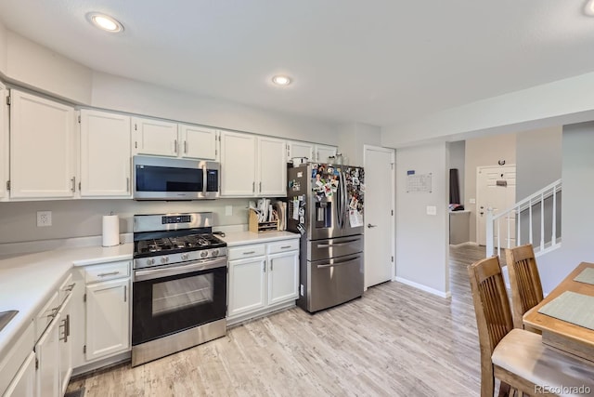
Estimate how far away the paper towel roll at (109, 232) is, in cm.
230.1
